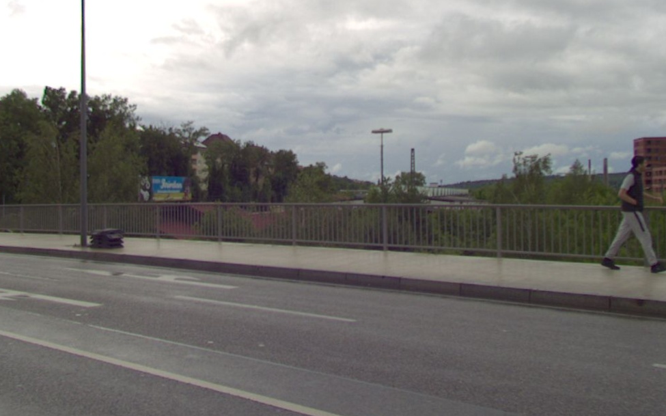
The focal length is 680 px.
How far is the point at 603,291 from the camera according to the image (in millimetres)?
9271

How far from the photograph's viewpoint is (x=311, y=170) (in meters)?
27.7

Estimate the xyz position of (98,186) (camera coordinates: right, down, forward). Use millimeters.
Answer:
(-12240, -1093, 34349)

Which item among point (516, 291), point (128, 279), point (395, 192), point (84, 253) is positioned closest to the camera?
point (516, 291)

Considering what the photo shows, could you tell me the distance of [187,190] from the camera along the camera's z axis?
60384mm

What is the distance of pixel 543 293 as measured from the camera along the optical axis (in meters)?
9.68

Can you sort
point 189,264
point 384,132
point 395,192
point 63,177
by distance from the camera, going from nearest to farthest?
1. point 189,264
2. point 63,177
3. point 384,132
4. point 395,192

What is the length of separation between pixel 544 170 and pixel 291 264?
34.6 metres

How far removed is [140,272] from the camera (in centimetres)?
1255

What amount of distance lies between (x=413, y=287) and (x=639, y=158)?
415cm

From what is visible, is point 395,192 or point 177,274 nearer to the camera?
point 177,274

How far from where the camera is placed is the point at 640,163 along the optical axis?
37.8ft

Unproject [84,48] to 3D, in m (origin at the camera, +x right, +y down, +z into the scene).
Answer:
(-6.42, -3.97, 16.83)

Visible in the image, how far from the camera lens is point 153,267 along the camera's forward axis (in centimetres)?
1417

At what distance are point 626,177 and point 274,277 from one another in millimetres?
6009

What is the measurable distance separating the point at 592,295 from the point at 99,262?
10625mm

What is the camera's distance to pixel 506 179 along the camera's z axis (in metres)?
44.7

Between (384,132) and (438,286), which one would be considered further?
(384,132)

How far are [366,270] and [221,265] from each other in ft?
10.3

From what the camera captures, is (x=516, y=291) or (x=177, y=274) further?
(x=177, y=274)

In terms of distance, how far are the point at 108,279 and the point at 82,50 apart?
8.05 meters

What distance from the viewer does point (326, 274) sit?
11.8m

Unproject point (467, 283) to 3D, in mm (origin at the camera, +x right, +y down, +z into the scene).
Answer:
(1933, 1066, 10333)
